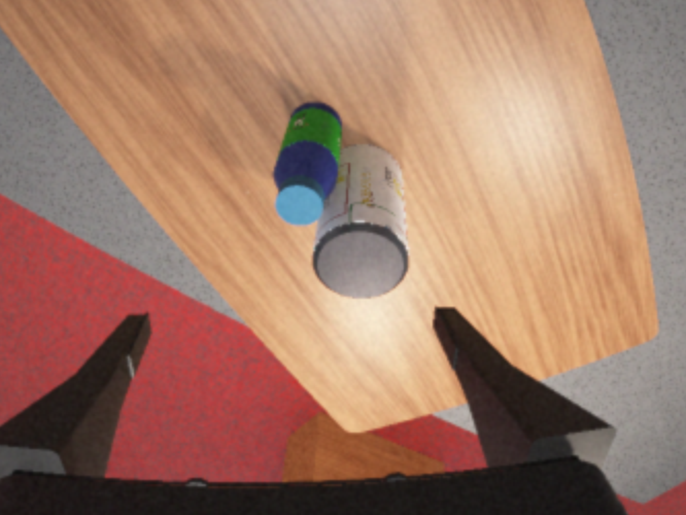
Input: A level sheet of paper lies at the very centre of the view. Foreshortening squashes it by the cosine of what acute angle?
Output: 38°
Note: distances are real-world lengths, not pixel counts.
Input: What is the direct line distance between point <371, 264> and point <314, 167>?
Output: 7 centimeters
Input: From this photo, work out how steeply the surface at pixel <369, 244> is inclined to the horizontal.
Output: 1°
